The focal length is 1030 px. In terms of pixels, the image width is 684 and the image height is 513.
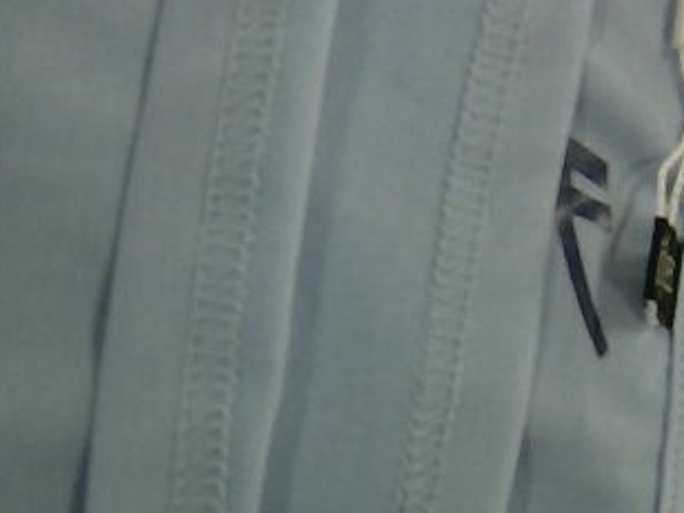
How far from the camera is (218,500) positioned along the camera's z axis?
15.1cm

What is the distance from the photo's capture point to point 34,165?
0.15m

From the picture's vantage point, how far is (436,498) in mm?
161

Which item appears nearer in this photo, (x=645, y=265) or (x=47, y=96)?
(x=47, y=96)

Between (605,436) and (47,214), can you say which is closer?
(47,214)

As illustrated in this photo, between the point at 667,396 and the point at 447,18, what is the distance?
0.241 feet

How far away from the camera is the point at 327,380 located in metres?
0.16

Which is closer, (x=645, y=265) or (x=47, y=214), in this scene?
(x=47, y=214)

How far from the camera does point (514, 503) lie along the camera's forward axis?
6.52 inches

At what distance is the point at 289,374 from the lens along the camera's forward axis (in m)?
0.16

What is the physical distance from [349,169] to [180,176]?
2.7cm

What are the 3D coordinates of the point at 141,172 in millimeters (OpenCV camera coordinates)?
(-31, -13, 155)

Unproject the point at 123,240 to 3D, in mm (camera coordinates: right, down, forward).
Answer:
(-33, -2, 153)

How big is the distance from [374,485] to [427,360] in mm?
22

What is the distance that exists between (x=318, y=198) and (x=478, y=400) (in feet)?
0.14

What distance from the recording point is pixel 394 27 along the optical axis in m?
0.17

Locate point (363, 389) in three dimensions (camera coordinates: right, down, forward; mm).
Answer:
(3, 21, 160)

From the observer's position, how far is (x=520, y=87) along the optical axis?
177mm

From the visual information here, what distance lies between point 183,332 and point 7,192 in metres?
0.03

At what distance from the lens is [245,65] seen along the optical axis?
0.536 feet

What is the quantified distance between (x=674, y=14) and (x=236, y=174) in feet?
0.28
